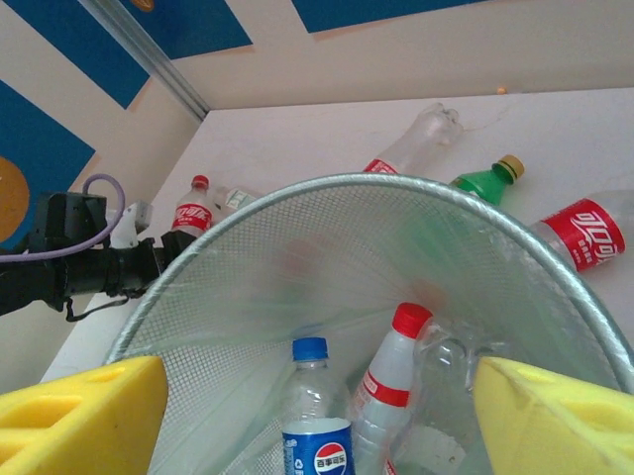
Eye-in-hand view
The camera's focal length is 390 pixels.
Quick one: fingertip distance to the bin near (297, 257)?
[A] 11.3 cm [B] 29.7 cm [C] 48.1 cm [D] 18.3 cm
D
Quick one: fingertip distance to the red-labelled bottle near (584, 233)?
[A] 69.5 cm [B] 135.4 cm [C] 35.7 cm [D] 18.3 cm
C
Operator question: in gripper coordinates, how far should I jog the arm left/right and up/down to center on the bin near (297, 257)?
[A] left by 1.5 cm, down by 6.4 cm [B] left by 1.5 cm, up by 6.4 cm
A
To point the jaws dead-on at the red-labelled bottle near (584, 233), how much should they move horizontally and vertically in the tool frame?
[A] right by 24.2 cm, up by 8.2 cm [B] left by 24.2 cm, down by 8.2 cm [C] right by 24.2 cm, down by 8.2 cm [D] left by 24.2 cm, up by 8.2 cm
C
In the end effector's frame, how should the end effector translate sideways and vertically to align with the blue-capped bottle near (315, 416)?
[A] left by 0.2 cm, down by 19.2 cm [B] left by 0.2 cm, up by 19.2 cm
A
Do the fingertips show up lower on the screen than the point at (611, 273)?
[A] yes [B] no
A
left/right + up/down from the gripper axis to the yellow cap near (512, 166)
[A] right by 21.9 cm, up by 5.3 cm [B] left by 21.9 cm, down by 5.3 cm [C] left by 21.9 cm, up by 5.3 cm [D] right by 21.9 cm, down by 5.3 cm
D
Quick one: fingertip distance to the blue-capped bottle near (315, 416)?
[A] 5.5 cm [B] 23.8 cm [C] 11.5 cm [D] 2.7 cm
B
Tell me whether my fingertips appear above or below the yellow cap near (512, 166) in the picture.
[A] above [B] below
B
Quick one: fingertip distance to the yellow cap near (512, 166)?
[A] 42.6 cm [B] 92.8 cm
A
